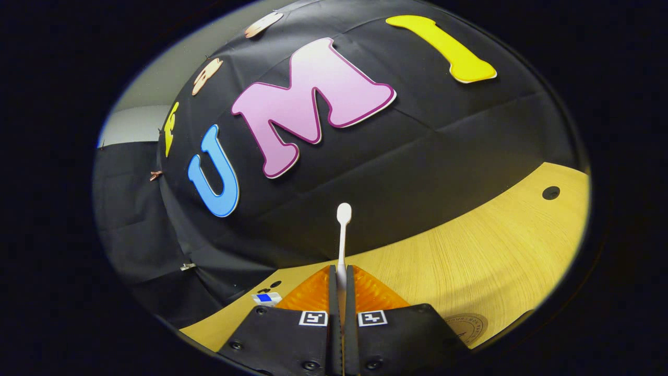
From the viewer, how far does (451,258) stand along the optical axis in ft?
0.715

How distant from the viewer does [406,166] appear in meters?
0.321

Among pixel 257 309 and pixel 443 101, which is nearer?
pixel 257 309

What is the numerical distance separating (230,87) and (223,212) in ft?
1.595

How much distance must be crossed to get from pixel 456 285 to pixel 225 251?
35.07 inches

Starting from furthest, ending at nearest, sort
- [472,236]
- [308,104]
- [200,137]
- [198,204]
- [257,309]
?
[198,204] → [200,137] → [308,104] → [472,236] → [257,309]

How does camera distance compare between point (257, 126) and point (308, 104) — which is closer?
point (308, 104)

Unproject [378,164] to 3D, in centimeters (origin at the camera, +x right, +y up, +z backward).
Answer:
(8.9, 6.6, -33.4)

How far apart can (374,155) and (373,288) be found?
0.287m

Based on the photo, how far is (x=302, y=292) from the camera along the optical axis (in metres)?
0.093

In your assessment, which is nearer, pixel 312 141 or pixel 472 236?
pixel 472 236

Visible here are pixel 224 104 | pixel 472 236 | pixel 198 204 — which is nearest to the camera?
pixel 472 236

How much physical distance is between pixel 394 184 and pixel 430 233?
0.527 feet

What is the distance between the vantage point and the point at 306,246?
487 mm

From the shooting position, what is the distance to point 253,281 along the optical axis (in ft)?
2.218

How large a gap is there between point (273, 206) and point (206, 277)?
2.797 ft

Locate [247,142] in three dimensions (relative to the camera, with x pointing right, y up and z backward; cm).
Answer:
(-23.4, 15.0, -38.5)

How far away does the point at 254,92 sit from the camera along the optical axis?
325 millimetres

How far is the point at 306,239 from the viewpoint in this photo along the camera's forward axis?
1.556 ft

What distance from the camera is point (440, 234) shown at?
308mm

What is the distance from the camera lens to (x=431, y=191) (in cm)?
32.5

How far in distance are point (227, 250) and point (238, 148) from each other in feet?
1.866

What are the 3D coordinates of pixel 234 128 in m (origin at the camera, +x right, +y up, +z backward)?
(-0.285, 0.205, -0.378)
